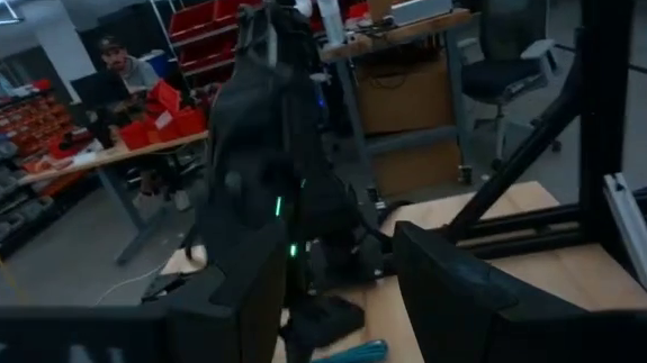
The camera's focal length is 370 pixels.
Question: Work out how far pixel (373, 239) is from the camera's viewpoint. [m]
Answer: 0.62m

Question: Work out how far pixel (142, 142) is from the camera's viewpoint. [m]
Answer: 2.25m

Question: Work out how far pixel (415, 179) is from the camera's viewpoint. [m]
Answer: 2.45m

